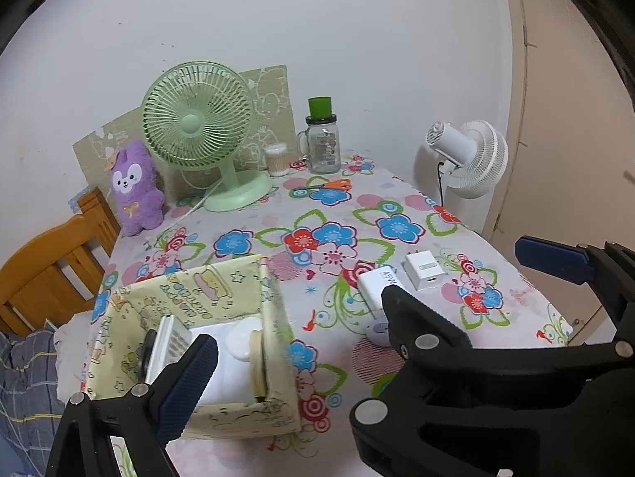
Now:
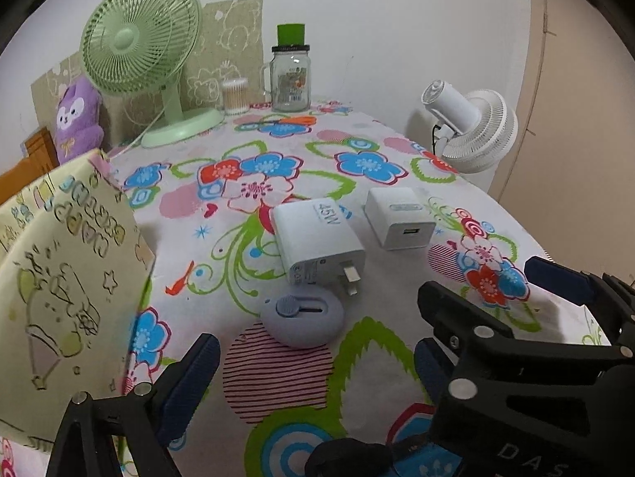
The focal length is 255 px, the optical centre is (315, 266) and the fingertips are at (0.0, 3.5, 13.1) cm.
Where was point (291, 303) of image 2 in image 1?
[380, 326]
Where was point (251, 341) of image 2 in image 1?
[362, 347]
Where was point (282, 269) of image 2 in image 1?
[368, 308]
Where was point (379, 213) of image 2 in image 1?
[414, 271]
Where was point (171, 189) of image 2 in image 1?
[268, 257]
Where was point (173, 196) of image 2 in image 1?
[273, 263]
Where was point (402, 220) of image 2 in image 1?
[427, 275]
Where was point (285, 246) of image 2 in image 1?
[370, 297]
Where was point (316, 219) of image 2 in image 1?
[384, 281]
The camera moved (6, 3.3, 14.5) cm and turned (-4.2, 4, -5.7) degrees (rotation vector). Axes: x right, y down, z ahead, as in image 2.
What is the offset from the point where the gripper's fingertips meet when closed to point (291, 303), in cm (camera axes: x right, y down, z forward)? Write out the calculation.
Same point in image 1: (380, 326)
Lens distortion: too large to triangulate
Estimated depth ≈ 13.3 cm
Right of the camera = (x - centre x) · depth / focal length = (291 - 315) · 13.3 / 255 = -1.3 cm
Down from the camera = (y - centre y) · depth / focal length = (303 - 266) · 13.3 / 255 = 1.9 cm
Offset = (right, down, depth) - fingertips = (-1.3, 1.9, 13.3) - (0.0, 3.5, 13.1) = (-1.3, -1.6, 0.2) cm
If I closed now, would that point be between the fingertips? maybe
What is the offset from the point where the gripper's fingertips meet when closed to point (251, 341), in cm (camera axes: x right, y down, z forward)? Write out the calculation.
Same point in image 1: (362, 347)
Lens distortion: too large to triangulate
Estimated depth ≈ 12.9 cm
Right of the camera ≈ -3.4 cm
Down from the camera ≈ 4.0 cm
Offset = (right, down, depth) - fingertips = (-3.4, 4.0, 12.9) - (0.0, 3.5, 13.1) = (-3.4, 0.5, -0.2) cm
If I closed now, would that point be between the fingertips? maybe
